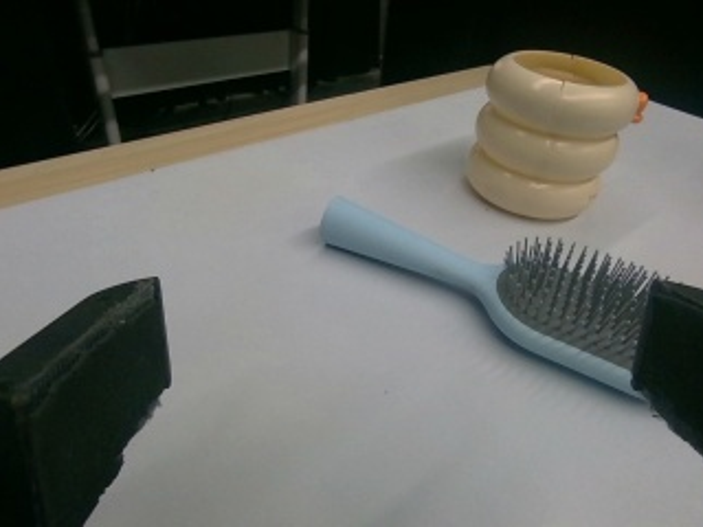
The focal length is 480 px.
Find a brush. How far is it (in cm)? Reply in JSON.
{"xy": [561, 295], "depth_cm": 24.8}
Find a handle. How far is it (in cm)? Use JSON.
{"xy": [356, 229], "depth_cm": 29.0}
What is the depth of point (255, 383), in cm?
22.0
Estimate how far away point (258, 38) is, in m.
1.744
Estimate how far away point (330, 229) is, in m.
0.294
